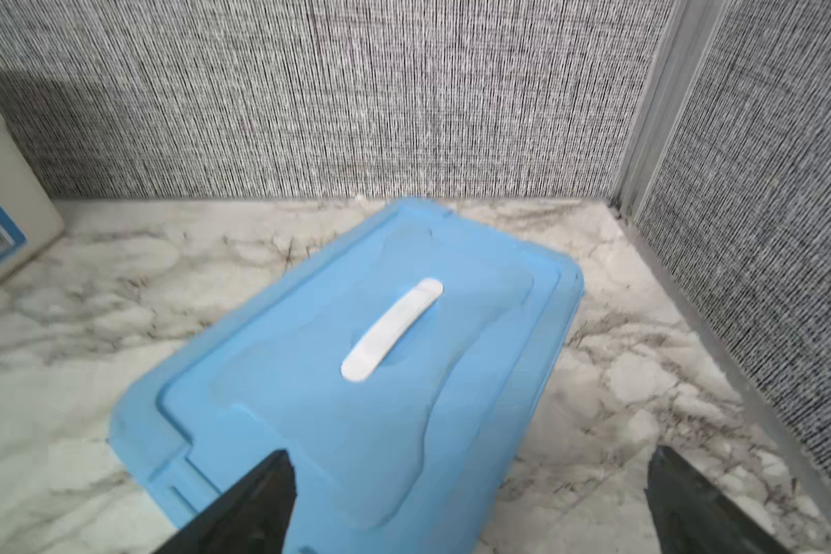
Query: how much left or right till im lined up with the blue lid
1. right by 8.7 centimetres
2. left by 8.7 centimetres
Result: 2
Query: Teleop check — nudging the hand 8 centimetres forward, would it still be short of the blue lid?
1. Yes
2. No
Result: 1
